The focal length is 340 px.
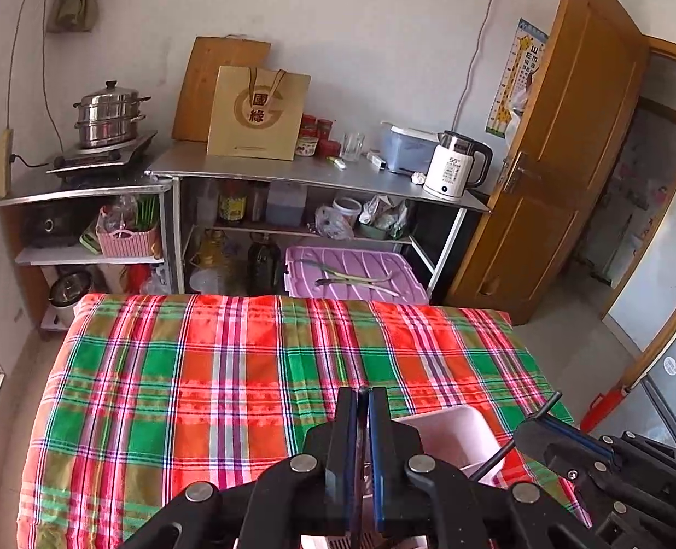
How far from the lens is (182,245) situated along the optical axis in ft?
3.608

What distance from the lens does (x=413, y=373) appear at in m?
0.459

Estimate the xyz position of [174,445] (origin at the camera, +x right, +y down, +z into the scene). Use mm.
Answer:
(-180, 176, 296)

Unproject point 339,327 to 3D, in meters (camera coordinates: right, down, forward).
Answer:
(0.002, 0.079, 0.497)

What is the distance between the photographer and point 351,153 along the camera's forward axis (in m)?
1.333

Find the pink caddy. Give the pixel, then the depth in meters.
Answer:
(455, 433), 0.254 meters

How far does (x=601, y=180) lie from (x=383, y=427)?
1.938 metres

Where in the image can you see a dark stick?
[363, 453]

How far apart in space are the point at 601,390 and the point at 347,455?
226.5 cm

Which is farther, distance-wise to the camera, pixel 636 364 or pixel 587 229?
pixel 587 229

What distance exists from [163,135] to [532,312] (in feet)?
7.239

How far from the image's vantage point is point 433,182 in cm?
114.0

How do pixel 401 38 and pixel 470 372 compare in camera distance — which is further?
pixel 401 38

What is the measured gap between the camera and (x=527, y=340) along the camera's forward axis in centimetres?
176.9

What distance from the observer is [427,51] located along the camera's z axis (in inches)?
47.50

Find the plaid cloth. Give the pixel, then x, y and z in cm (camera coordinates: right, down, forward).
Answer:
(204, 365), at (-17.2, 11.2, 39.4)

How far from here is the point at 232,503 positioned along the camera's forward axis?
0.063 m

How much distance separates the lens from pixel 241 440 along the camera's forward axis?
0.321m

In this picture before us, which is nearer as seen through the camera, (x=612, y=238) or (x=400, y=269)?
(x=400, y=269)

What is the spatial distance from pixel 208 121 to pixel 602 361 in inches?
106.68
